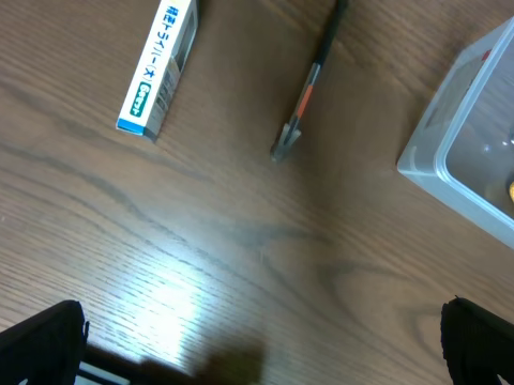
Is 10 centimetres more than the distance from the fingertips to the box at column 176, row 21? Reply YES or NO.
NO.
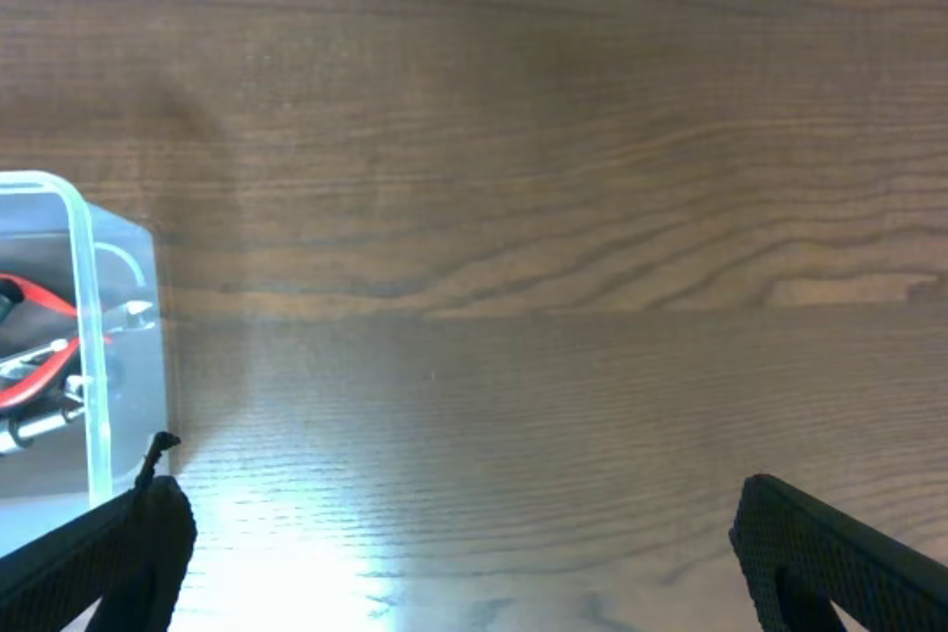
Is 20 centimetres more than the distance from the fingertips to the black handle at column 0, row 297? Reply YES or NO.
NO.
